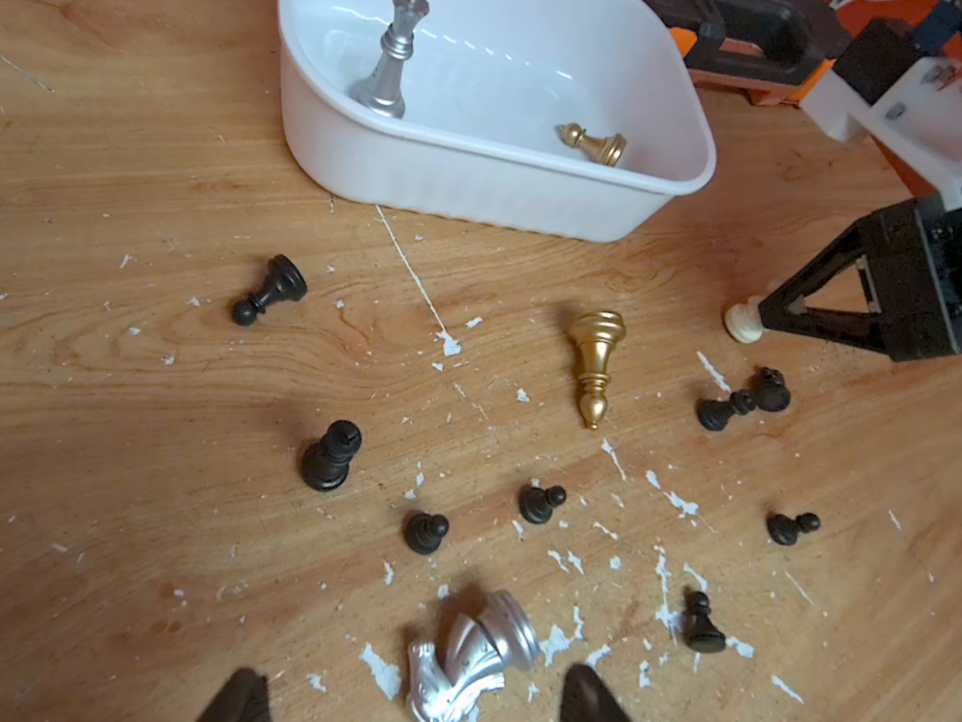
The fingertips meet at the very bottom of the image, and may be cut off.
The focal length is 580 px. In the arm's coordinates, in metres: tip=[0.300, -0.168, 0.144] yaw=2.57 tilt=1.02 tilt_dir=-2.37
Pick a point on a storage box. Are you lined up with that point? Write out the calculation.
Storage box: at (468, 172)
Where the gripper would land, going straight down: (283, 701)
Offset right in the picture ≈ 0.058 m
Offset up in the picture ≈ 0.209 m
Picture right, in the arm's axes = (cos(yaw), sin(yaw)) = (cos(2.57), sin(2.57)) = (-0.841, 0.541)
Picture up, in the arm's axes = (-sin(yaw), cos(yaw)) = (-0.541, -0.841)
Move = offset right × picture right + offset up × picture up = 0.058 × (-0.841, 0.541) + 0.209 × (-0.541, -0.841) = (-0.162, -0.144) m
New position = tip + move = (0.300, -0.168) + (-0.162, -0.144) = (0.138, -0.312) m
Length of the move = √((-0.162)² + (-0.144)²) = 0.217 m
Lined up (within 0.02 m)? 0.217 ≥ 0.02, so no
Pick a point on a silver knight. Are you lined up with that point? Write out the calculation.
Silver knight: at (468, 663)
Where the gripper would land, going straight down: (283, 701)
Offset right in the picture ≈ 0.064 m
Offset up in the picture ≈ 0.011 m
Picture right, in the arm's axes = (cos(yaw), sin(yaw)) = (cos(2.57), sin(2.57)) = (-0.841, 0.541)
Picture up, in the arm's axes = (-sin(yaw), cos(yaw)) = (-0.541, -0.841)
Move = offset right × picture right + offset up × picture up = 0.064 × (-0.841, 0.541) + 0.011 × (-0.541, -0.841) = (-0.060, 0.025) m
New position = tip + move = (0.300, -0.168) + (-0.060, 0.025) = (0.240, -0.143) m
Length of the move = √((-0.060)² + 0.025²) = 0.065 m
Lined up (within 0.02 m)? 0.065 ≥ 0.02, so no
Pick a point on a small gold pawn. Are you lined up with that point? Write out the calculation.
Small gold pawn: at (593, 143)
Where the gripper would land, going straight down: (283, 701)
Offset right in the picture ≈ 0.166 m
Offset up in the picture ≈ 0.299 m
Picture right, in the arm's axes = (cos(yaw), sin(yaw)) = (cos(2.57), sin(2.57)) = (-0.841, 0.541)
Picture up, in the arm's axes = (-sin(yaw), cos(yaw)) = (-0.541, -0.841)
Move = offset right × picture right + offset up × picture up = 0.166 × (-0.841, 0.541) + 0.299 × (-0.541, -0.841) = (-0.301, -0.162) m
New position = tip + move = (0.300, -0.168) + (-0.301, -0.162) = (-0.001, -0.330) m
Length of the move = √((-0.301)² + (-0.162)²) = 0.342 m
Lined up (within 0.02 m)? 0.342 ≥ 0.02, so no
